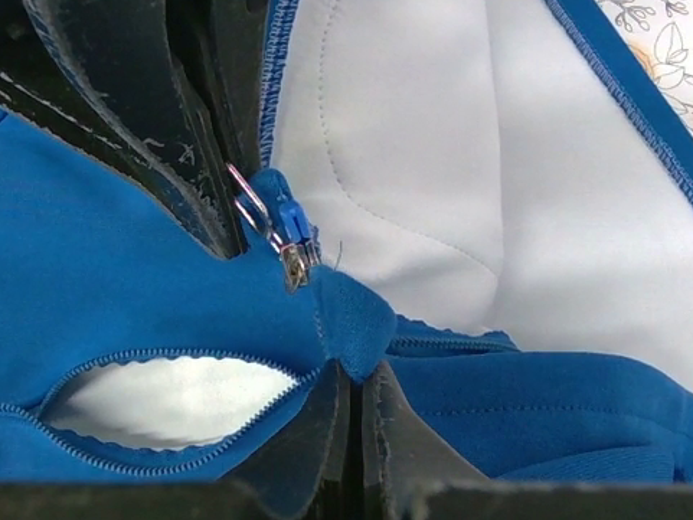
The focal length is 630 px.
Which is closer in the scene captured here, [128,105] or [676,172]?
[128,105]

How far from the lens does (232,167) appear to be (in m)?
0.151

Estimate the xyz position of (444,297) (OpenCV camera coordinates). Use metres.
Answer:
(0.037, 0.014, 0.235)

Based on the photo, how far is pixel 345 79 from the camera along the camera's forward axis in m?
0.220

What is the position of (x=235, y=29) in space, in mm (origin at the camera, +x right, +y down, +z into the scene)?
(-22, -45, 125)

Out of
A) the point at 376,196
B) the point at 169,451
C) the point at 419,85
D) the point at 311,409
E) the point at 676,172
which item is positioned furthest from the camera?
the point at 676,172

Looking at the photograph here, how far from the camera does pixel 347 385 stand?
0.400ft

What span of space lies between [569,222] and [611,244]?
0.022 meters

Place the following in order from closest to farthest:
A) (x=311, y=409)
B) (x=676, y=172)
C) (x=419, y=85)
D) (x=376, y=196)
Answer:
(x=311, y=409) < (x=376, y=196) < (x=419, y=85) < (x=676, y=172)

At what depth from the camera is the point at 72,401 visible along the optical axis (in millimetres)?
289

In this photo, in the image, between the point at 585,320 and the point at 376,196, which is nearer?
the point at 376,196

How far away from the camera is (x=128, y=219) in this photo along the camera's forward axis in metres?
0.283

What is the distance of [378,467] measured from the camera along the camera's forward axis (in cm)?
8.2

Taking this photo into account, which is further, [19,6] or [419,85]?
[419,85]

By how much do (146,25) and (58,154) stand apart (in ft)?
0.703

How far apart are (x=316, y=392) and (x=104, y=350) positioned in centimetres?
20.2

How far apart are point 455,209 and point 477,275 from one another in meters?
0.027

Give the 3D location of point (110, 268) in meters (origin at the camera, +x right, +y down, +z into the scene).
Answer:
(-0.110, 0.004, 0.291)

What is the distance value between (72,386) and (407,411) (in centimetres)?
23.2

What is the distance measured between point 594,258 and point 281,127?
0.171 metres

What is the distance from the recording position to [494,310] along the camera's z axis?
0.953ft

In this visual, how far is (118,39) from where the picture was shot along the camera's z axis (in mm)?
100

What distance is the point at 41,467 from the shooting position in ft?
0.879
